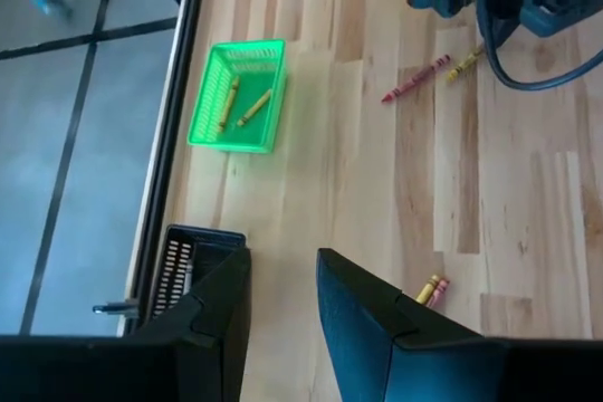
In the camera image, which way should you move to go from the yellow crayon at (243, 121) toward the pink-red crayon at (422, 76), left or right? Right.
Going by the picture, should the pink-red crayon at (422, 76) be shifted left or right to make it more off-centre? Right.
